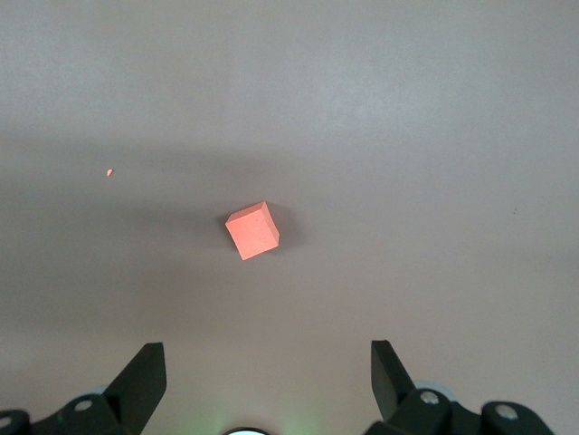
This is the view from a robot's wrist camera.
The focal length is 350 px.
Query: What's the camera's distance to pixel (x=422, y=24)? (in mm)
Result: 493 mm.
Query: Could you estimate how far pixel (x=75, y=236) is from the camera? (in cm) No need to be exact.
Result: 59 cm.
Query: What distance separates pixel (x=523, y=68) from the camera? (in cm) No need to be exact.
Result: 50 cm.
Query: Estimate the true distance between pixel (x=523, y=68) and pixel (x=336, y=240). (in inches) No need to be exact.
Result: 15 in.
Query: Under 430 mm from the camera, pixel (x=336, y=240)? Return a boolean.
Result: False
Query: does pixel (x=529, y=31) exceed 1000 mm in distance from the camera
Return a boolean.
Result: False
